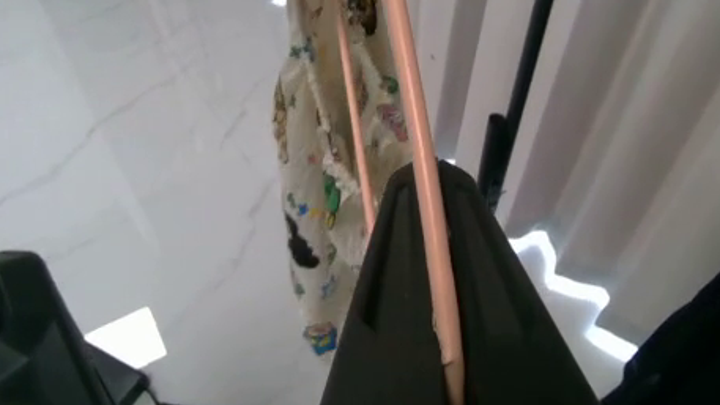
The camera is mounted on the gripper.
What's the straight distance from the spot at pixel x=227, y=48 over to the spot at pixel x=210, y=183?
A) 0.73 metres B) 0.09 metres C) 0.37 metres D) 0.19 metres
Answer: A
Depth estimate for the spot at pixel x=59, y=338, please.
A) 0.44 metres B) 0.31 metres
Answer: A
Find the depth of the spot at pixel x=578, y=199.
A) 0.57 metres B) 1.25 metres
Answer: B
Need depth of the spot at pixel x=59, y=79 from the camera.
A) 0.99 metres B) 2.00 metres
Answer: B
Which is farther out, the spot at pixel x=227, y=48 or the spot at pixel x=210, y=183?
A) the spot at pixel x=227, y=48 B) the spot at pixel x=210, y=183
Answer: A
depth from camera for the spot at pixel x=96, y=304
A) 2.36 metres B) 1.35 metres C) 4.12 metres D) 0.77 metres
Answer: B
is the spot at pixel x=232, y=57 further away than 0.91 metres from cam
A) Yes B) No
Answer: A
